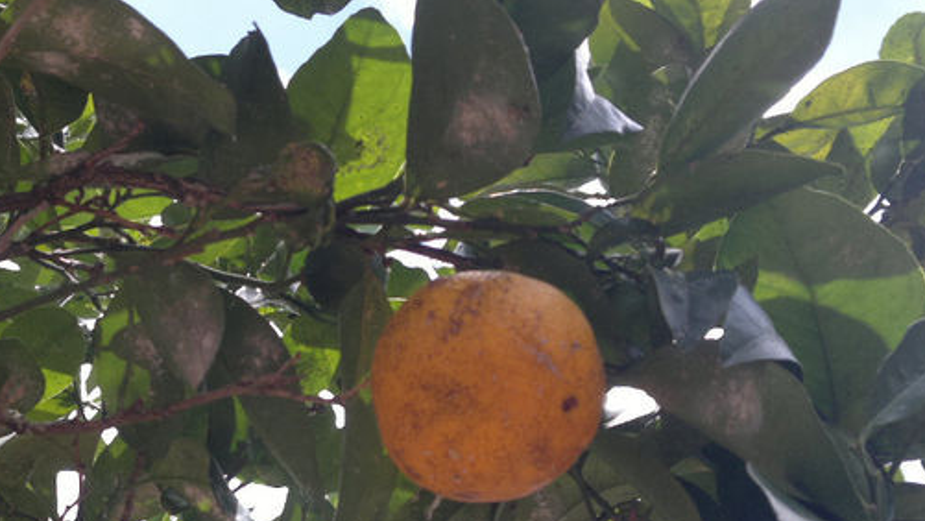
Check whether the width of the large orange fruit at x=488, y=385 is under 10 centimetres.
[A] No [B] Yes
[B] Yes
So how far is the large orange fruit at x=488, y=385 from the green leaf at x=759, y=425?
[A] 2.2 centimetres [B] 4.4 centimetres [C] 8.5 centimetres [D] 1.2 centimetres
[C] 8.5 centimetres
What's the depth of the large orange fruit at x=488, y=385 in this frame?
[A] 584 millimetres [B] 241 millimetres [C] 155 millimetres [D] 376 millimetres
[A] 584 millimetres
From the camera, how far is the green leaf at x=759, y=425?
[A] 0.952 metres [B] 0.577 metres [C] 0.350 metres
[B] 0.577 metres
